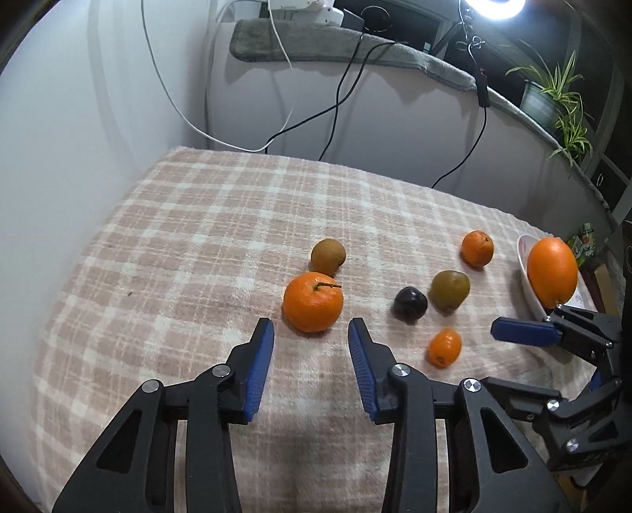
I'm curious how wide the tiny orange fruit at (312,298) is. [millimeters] 34 mm.
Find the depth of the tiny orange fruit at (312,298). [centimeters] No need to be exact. 14 cm.
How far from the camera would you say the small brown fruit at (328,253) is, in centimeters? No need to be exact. 17 cm.
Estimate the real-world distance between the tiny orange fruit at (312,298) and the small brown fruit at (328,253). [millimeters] 44 mm.
